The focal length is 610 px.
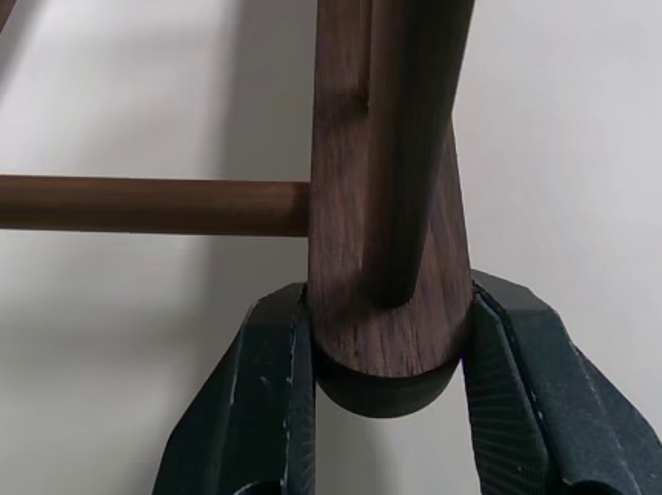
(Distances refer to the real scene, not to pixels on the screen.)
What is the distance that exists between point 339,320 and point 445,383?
0.70 inches

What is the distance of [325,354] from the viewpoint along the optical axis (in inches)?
3.20

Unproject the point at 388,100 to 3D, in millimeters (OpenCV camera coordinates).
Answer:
(5, -14, 58)

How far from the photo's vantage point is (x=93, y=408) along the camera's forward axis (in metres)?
0.127

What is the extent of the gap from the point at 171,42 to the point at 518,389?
16.3 cm

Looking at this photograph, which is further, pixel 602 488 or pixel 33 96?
pixel 33 96

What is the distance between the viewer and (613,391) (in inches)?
2.72

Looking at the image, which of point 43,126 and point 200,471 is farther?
point 43,126

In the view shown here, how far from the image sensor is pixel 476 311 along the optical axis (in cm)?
8.4

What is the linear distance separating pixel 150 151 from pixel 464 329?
114 mm

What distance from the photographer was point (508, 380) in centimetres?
7.1

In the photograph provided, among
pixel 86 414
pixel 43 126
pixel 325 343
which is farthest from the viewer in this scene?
pixel 43 126

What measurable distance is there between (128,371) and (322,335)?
6.6 cm

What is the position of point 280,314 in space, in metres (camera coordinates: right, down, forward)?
(-0.007, 0.009, 0.083)

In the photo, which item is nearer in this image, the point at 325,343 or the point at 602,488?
the point at 602,488

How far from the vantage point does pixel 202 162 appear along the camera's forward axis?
0.165 meters

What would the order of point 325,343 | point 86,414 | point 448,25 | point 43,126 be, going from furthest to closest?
point 43,126 > point 86,414 > point 325,343 > point 448,25

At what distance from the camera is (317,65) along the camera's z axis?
11.2 cm

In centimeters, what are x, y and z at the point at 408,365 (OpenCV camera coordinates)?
(1.0, 1.6, 8.0)

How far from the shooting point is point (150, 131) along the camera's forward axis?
0.171m

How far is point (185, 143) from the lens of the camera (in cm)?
16.9

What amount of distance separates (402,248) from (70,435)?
8.9 centimetres
